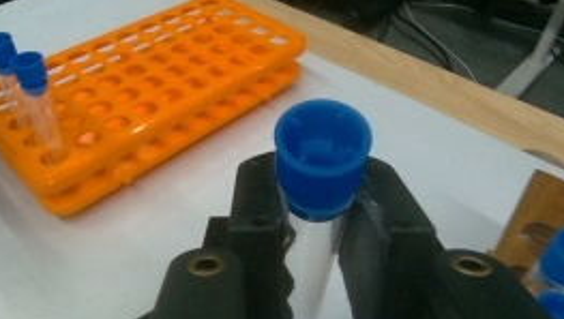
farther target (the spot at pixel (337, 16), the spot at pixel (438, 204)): spot at pixel (337, 16)
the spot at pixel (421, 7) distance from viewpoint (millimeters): 1942
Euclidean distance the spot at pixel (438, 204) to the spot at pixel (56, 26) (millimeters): 419
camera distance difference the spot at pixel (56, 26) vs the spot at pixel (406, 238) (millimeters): 413
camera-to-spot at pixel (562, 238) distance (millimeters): 156
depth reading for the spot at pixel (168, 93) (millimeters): 336
